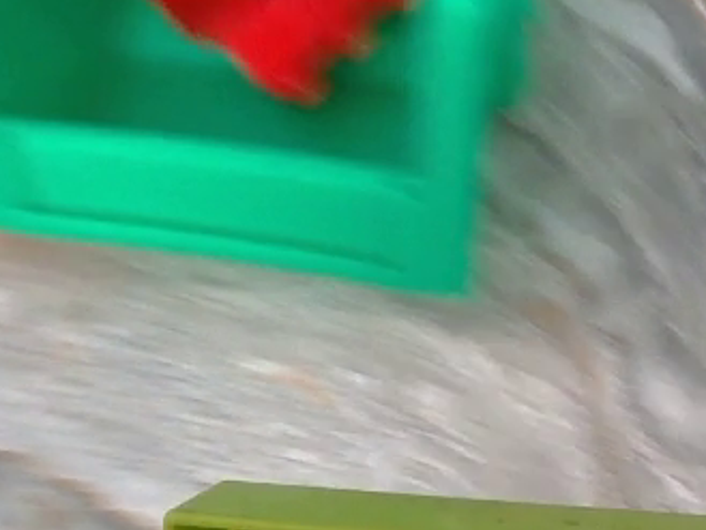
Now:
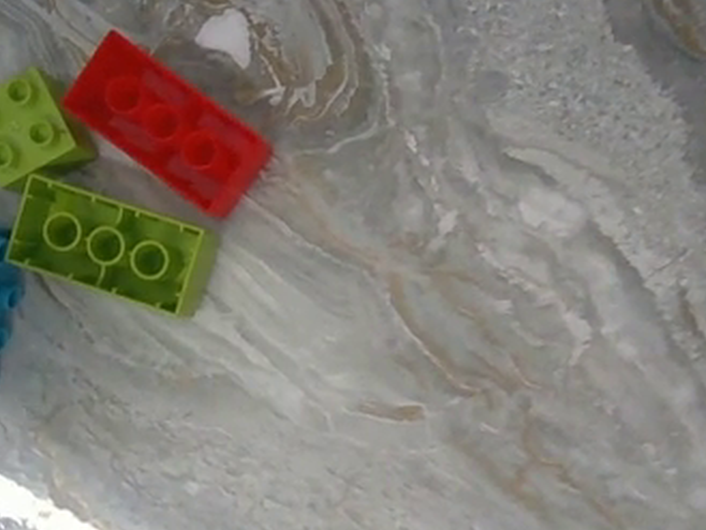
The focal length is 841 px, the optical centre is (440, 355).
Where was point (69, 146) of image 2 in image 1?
out of view
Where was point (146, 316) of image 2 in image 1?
out of view
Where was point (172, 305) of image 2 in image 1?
out of view
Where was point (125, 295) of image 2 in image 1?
out of view
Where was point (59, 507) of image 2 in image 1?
out of view
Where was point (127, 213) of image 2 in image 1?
out of view
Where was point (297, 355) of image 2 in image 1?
out of view
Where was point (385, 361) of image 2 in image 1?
out of view
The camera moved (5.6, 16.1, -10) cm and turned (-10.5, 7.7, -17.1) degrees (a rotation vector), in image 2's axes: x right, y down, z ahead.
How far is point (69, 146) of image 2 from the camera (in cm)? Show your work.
Match in image 1: out of view, so can't triangulate
Estimated depth: about 28.7 cm
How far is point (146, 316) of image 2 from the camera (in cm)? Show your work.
Match in image 1: out of view, so can't triangulate
Estimated depth: about 30.8 cm
